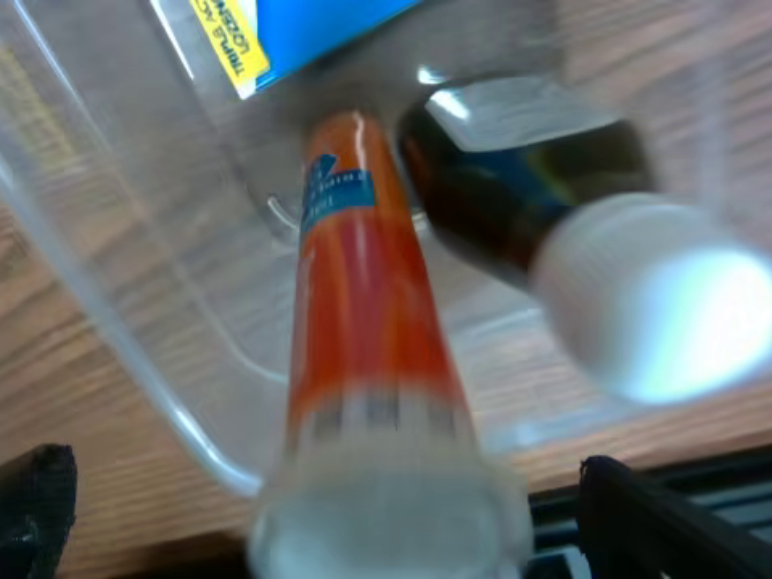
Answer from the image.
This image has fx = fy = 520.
- Figure out whether the container at pixel (137, 163) lies left or right of the hand.
- Left
- how far do the fingers have to go forward to get to the container at pixel (137, 163)
A rough figure will do.
- About 112 mm
- What tool-frame translation puts the tip on the bottle at pixel (666, 303)? A rough figure will do.
- 46 mm to the right; 41 mm up; 9 mm back
- Compute the up-down displacement of the container at pixel (137, 163) from the gripper's pointing axis in the tool frame. A rough figure will do.
- 32 mm up
